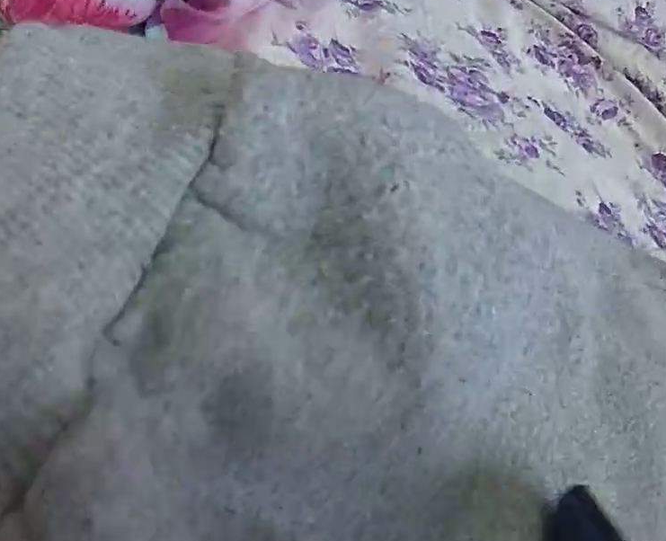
From the viewpoint of this photo, the spot at pixel 454,26 is 32.0 cm away.
Relative to the camera, the spot at pixel 310,354 sits at a depth of 7.8 cm.
Of the spot at pixel 199,176 and the spot at pixel 484,312, the camera is farther from the spot at pixel 484,312.
Between the spot at pixel 501,300 and the spot at pixel 649,299, the one that lies farther from the camera is the spot at pixel 649,299.
Along the camera's viewing axis, the spot at pixel 373,213 is 8.8 cm out.
Taking depth into account, the spot at pixel 484,312 and the spot at pixel 199,176 are 5.6 cm apart.
The distance of the spot at pixel 373,213 from the spot at pixel 310,354 is about 2.5 cm.
